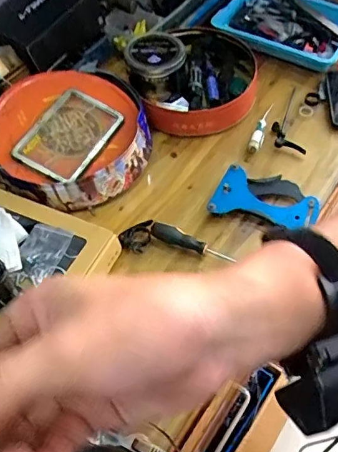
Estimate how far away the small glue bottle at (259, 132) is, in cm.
91.8
